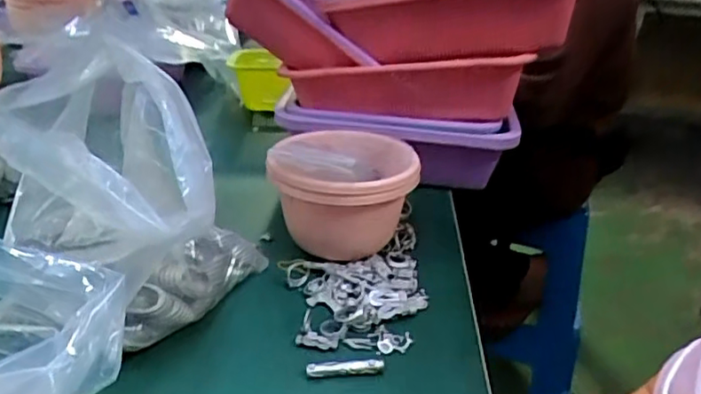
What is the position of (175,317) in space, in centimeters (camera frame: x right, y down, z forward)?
(-13.9, 9.5, 47.3)

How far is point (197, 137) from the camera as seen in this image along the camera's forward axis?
44.3 centimetres

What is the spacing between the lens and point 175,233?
15.02 inches

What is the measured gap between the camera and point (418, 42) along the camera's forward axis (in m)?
0.582

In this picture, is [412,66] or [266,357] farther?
[412,66]

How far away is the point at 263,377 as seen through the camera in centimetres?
45.9

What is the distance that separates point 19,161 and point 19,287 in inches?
3.46

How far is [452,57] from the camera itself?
0.602 meters

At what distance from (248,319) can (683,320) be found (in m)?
1.379

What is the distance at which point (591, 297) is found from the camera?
4.883 ft

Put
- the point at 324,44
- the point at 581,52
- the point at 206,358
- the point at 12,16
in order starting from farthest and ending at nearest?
the point at 12,16, the point at 581,52, the point at 324,44, the point at 206,358

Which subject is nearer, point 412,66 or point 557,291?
point 412,66

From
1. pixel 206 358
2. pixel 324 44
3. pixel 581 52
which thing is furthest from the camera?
pixel 581 52

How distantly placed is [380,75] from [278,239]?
205 millimetres

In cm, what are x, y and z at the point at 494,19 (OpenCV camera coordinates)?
(13.8, -17.1, 57.2)

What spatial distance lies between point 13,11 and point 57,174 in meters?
0.808

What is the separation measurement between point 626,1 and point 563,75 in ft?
0.578

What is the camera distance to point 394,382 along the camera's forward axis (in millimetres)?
462

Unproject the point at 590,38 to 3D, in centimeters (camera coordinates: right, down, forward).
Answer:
(34.8, -23.0, 86.4)

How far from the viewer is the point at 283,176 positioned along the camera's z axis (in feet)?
1.759

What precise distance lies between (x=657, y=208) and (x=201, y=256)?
169.9cm

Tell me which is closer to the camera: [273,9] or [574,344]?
[273,9]

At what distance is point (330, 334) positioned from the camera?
0.499 metres
